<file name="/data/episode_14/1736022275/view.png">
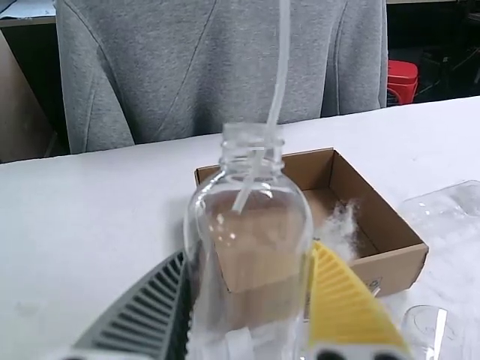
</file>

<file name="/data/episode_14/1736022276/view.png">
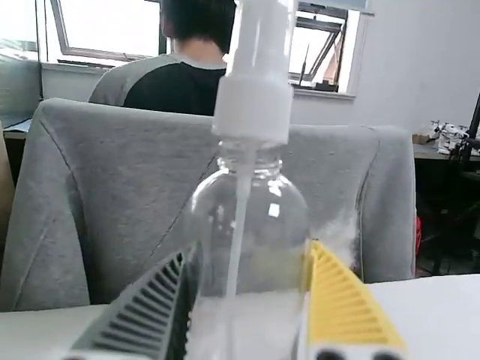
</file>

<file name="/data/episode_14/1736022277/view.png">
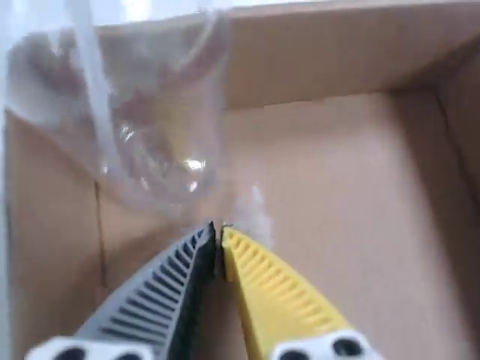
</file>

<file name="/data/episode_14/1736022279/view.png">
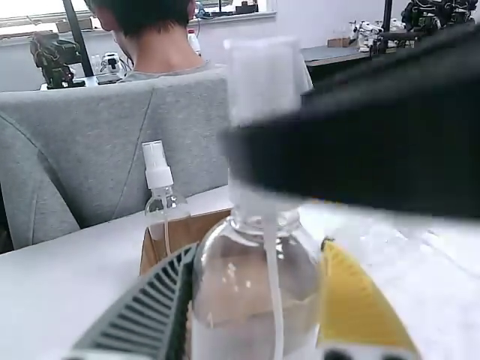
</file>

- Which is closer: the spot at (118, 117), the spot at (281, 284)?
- The spot at (281, 284)
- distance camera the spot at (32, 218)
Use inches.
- 18.6 in
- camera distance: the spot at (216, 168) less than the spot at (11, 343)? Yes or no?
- No
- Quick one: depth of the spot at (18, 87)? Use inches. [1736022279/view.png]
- 79.2 in
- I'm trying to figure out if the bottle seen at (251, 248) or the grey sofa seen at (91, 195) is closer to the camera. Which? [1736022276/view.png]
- The bottle
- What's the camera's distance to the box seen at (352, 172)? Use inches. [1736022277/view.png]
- 6.8 in
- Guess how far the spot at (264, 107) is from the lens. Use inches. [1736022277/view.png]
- 7.1 in
